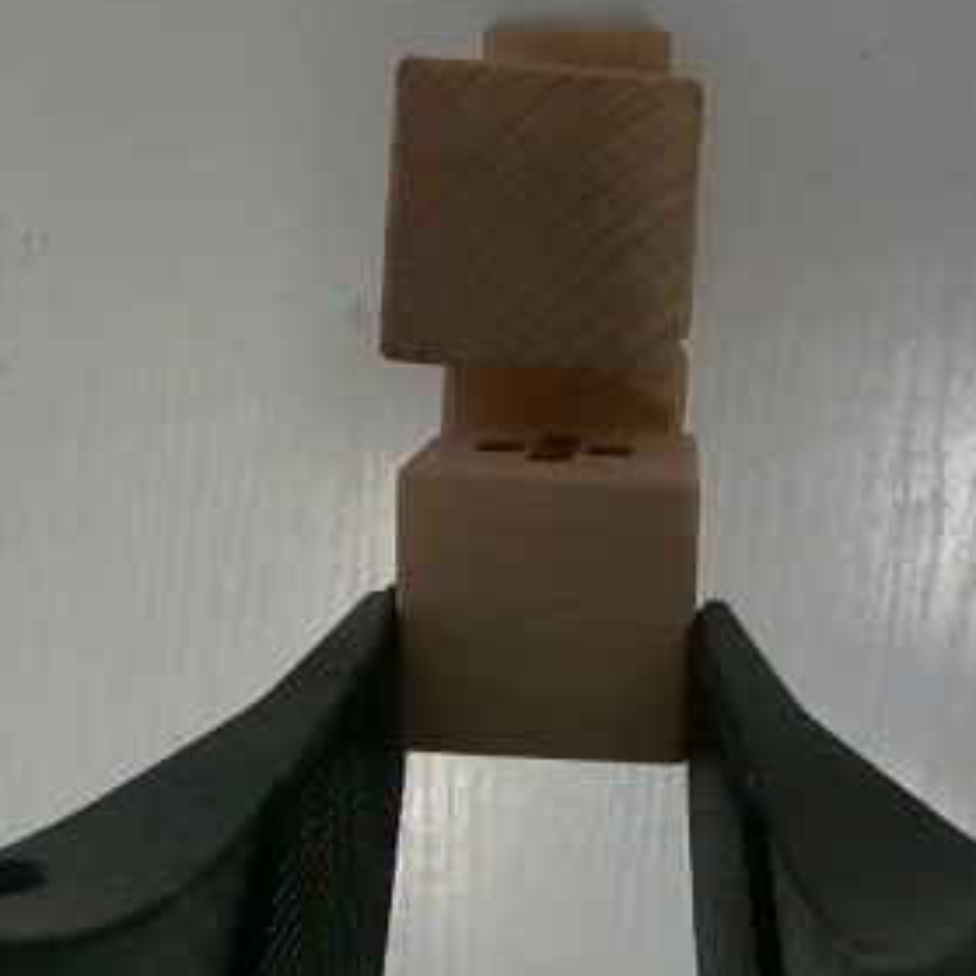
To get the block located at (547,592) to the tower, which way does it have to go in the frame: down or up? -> up
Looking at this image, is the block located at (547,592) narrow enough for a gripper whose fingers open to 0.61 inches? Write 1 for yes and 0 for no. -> 0
